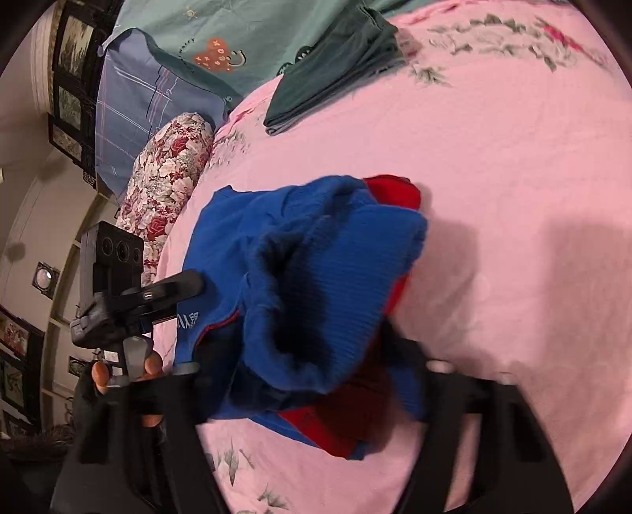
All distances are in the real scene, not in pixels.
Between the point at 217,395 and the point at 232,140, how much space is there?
63.1cm

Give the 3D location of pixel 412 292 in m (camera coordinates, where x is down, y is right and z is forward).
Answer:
(0.015, 0.045, 0.102)

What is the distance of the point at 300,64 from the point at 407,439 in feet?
1.562

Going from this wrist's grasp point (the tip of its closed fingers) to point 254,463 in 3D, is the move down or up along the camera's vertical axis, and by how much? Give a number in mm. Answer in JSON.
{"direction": "down", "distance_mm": 101}

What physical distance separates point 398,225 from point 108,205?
252.3cm

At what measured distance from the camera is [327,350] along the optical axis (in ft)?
0.264

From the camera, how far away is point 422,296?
0.321 feet

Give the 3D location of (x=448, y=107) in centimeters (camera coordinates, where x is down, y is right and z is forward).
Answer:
(-11.2, 10.1, 13.5)

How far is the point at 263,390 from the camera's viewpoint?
0.287 feet

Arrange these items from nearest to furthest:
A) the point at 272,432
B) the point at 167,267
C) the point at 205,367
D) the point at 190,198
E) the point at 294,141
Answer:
the point at 205,367, the point at 272,432, the point at 294,141, the point at 167,267, the point at 190,198

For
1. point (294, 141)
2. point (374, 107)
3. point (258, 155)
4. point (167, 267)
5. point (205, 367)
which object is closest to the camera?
point (205, 367)

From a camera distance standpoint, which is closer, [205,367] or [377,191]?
[205,367]

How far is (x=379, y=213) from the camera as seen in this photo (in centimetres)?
9.4

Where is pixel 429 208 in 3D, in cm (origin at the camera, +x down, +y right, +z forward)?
(-2.6, 6.0, 11.4)

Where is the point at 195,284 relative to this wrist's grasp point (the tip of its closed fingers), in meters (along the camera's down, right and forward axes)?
(-0.021, -0.069, 0.000)

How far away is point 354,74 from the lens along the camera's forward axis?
232 mm

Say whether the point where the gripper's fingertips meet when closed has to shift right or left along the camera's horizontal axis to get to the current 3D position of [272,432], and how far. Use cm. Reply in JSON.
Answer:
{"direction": "left", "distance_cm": 2.6}

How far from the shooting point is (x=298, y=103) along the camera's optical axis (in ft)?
0.939

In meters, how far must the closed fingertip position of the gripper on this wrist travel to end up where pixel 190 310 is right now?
0.078

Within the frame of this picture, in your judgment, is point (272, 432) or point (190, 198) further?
point (190, 198)

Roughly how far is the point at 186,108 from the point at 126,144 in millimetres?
565

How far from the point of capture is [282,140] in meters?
0.310

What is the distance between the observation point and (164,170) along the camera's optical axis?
59.6cm

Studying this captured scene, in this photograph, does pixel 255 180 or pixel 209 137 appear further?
pixel 209 137

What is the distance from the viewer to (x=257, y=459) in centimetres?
11.7

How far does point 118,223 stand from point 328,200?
3.271 feet

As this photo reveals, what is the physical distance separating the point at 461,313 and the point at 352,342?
0.152 ft
